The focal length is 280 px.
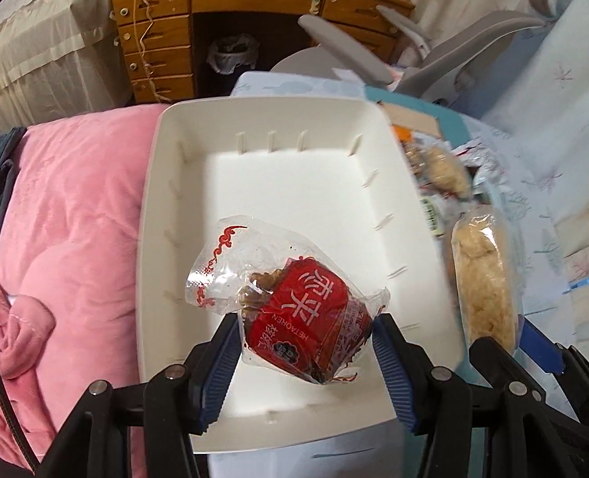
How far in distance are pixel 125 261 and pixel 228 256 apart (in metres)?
0.37

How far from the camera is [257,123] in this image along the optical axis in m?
0.30

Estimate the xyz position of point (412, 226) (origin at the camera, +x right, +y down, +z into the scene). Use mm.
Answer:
(112, -12, 245)

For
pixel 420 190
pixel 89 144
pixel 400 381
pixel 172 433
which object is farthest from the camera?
pixel 89 144

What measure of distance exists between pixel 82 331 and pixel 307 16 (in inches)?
27.66

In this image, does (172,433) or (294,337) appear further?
(294,337)

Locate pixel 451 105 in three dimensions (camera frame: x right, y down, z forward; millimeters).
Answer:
(430, -379, 611)

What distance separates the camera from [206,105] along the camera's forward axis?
260mm

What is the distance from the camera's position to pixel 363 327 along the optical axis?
0.11 meters

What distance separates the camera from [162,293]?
0.700ft

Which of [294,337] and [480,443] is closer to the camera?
[294,337]

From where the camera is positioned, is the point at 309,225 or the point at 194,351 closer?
the point at 194,351

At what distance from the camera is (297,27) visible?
2.774 ft

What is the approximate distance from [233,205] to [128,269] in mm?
237

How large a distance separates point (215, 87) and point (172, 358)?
1.43m

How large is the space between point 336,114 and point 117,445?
334 millimetres

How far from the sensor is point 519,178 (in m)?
0.43

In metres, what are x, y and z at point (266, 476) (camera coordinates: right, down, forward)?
(-0.030, 0.230, 0.192)

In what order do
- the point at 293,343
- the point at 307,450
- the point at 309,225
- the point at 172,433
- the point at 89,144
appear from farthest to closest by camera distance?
the point at 89,144 > the point at 309,225 > the point at 307,450 > the point at 293,343 > the point at 172,433

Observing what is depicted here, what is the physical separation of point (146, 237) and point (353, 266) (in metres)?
0.21

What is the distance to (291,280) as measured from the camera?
105 mm

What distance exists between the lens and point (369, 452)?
21.2 cm

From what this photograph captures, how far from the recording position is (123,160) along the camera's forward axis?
0.45 meters
